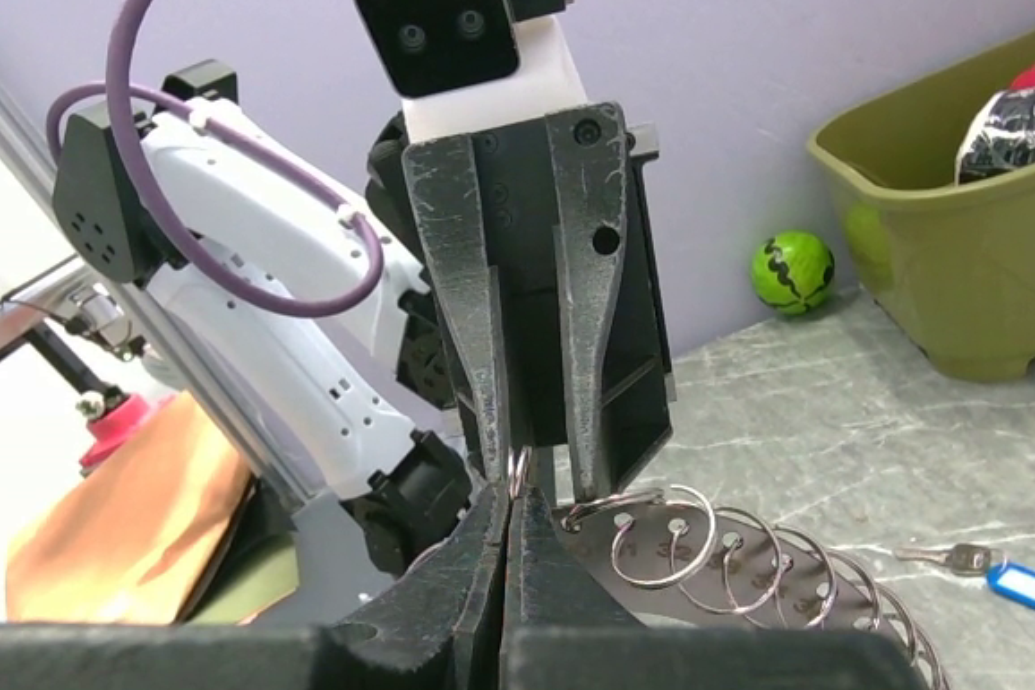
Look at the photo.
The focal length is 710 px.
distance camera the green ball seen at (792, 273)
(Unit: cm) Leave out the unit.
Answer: 68.5
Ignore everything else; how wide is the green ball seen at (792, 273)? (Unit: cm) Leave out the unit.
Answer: 7.8
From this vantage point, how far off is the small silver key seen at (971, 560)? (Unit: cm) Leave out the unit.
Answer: 41.8
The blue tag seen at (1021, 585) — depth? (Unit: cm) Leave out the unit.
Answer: 39.0
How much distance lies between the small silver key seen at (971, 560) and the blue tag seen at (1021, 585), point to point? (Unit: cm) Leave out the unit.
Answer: 3.1
